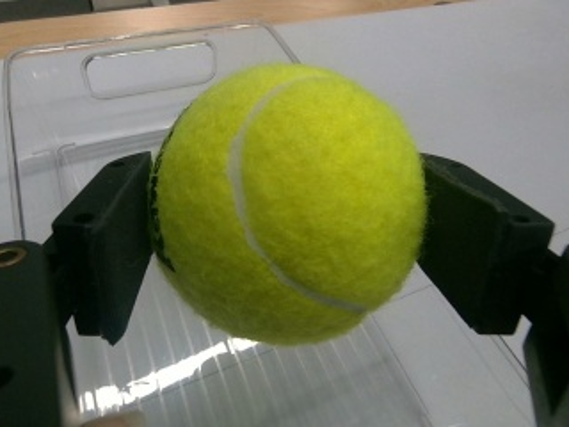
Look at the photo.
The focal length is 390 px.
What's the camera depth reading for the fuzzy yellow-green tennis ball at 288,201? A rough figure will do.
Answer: I'd say 3in.
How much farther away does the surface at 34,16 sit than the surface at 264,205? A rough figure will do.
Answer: 54in.
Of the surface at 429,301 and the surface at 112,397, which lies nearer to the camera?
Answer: The surface at 112,397 sits closer.
